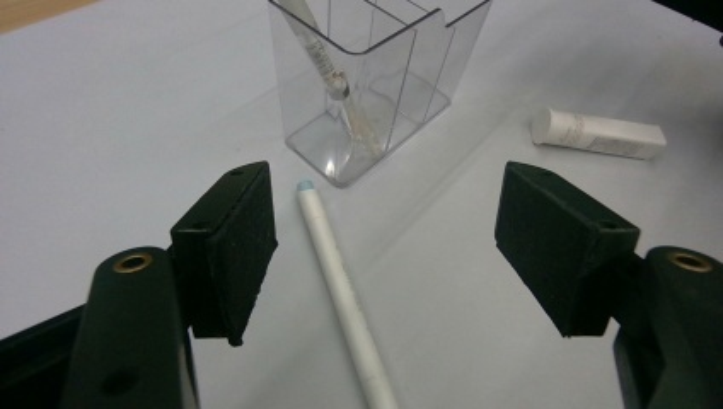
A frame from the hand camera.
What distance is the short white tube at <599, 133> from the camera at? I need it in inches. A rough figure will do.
10 in

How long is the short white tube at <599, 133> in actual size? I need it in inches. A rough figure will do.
4 in

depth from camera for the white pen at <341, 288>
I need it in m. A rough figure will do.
0.20 m

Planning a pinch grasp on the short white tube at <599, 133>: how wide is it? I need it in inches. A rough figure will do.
1 in

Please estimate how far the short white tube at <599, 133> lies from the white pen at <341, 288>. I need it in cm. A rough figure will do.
21 cm

